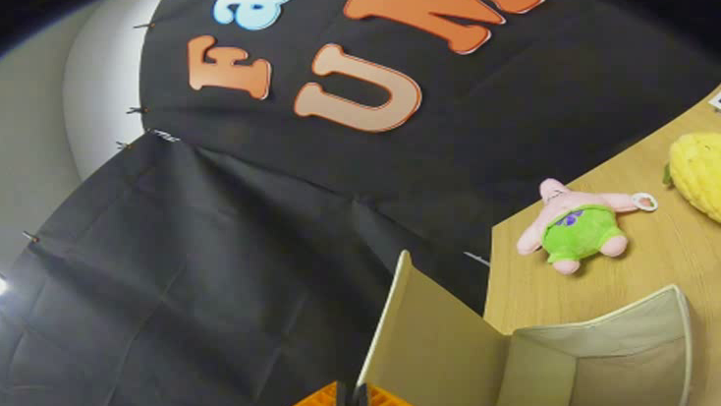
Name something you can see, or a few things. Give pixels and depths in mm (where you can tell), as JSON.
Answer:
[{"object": "storage box", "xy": [599, 399]}, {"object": "yellow plush fruit", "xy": [719, 178]}, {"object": "pink star-shaped plush toy", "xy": [580, 227], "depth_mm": 380}]

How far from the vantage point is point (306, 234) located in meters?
0.952

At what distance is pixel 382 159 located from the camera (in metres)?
0.870

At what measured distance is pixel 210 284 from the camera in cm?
71.2

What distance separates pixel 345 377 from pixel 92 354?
66.1 cm

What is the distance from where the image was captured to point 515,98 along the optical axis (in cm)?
60.6

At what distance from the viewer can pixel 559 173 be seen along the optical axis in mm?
696

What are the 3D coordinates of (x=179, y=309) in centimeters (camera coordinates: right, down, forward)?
(-43.5, 26.6, 63.8)

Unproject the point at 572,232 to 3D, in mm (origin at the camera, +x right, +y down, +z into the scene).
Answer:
(301, 29, 388)

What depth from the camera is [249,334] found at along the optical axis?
0.683m

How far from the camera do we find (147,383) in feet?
1.605

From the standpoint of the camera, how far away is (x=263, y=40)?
657mm

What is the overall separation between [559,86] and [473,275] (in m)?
0.783

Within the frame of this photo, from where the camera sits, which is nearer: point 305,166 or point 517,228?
point 517,228

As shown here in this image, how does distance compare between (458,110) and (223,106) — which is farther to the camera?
(223,106)

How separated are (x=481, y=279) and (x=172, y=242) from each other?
3.257 ft

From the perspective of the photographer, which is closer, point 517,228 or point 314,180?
point 517,228

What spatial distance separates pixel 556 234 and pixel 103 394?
38.09 inches
